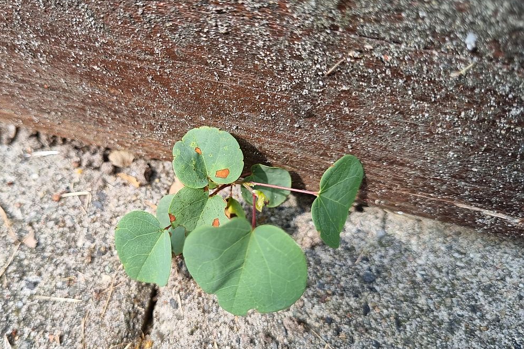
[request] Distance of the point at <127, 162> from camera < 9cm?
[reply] No
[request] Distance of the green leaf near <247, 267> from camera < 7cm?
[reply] No
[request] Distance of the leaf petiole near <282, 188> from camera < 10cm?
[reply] No
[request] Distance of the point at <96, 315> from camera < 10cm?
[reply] No
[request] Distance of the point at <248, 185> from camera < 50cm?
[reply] Yes
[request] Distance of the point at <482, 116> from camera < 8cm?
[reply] No
